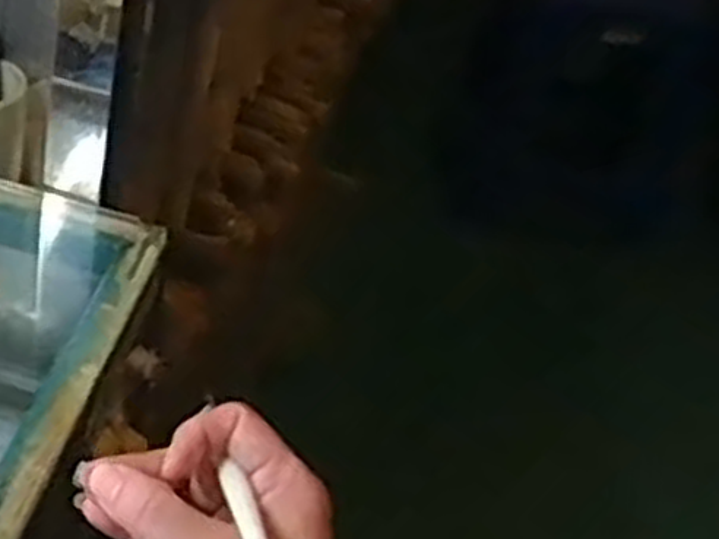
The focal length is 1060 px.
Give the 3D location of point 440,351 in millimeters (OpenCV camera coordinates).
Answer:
(113, 126, 1772)

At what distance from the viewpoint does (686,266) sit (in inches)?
74.23

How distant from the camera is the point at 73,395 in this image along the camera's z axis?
1.628 ft

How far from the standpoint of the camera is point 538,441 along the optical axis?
1.845 meters

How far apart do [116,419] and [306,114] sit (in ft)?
2.810

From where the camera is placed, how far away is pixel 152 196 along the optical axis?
691 mm

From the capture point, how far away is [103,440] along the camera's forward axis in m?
0.526

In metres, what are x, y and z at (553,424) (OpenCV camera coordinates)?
(0.279, 0.237, 1.811)

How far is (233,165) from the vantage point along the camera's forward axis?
121.2 centimetres

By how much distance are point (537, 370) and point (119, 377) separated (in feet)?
4.250

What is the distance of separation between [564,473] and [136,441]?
4.521 ft

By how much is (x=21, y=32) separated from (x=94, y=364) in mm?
251

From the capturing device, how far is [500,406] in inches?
71.94

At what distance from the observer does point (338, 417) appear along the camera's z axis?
1878 mm

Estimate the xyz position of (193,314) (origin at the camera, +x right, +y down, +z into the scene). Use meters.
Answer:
(-0.169, 0.047, 1.082)

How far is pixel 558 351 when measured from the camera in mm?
1754
